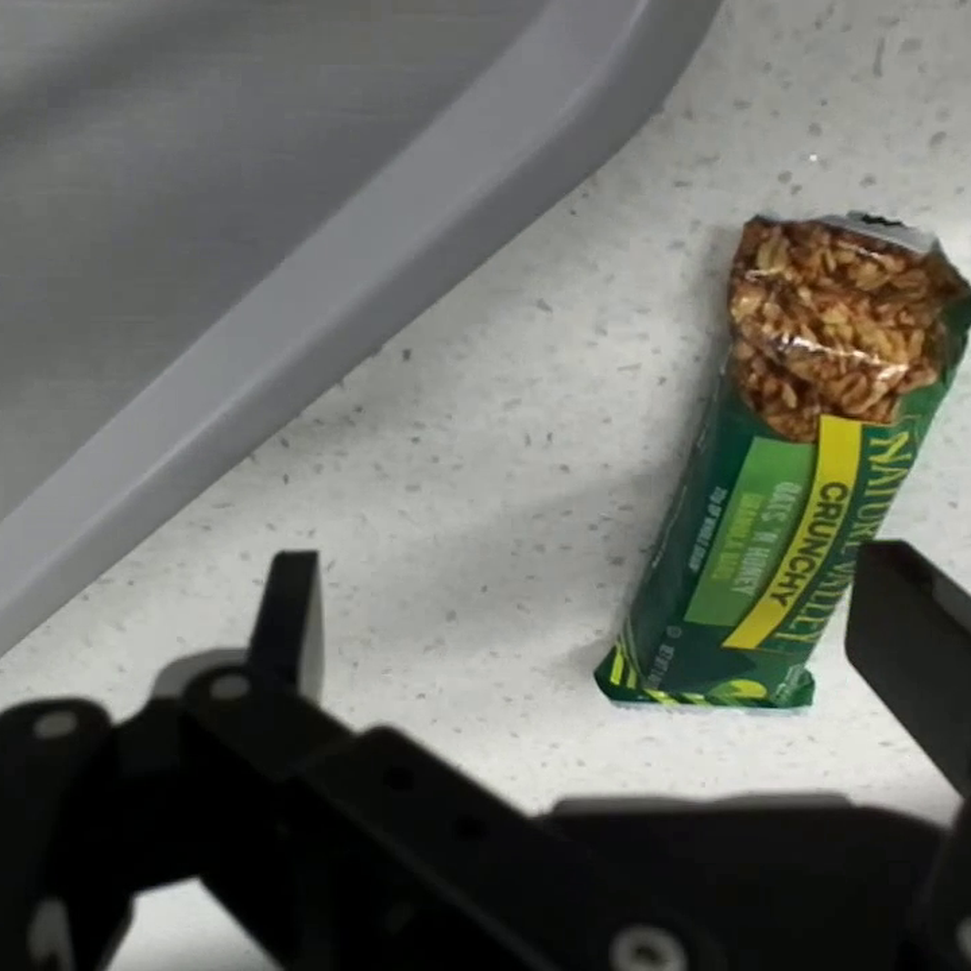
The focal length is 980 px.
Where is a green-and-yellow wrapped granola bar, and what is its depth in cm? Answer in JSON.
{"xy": [782, 487], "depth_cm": 20.0}
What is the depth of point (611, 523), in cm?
23.8
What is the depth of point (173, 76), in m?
0.168
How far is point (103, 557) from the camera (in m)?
0.220
